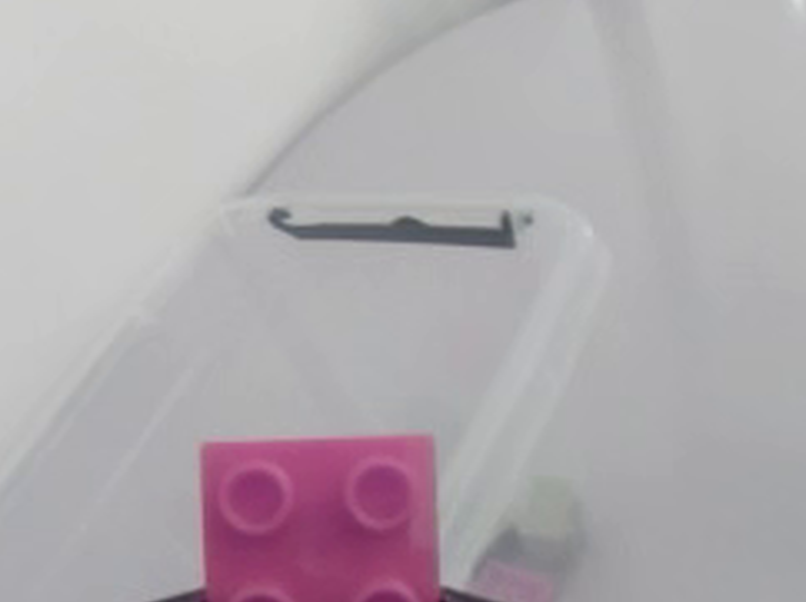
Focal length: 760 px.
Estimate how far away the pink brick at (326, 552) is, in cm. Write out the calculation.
Actual span ≈ 3.0 cm
Opposite edges: (207, 557), (433, 548)
Span in pixels = √((433 - 207)² + (557 - 548)²) = 226 px
Distance = focal length · actual span / span in pixels = 760 · 3.0 / 226 = 10.1 cm
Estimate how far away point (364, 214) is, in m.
0.306
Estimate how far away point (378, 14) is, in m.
0.824
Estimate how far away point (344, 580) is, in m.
0.096
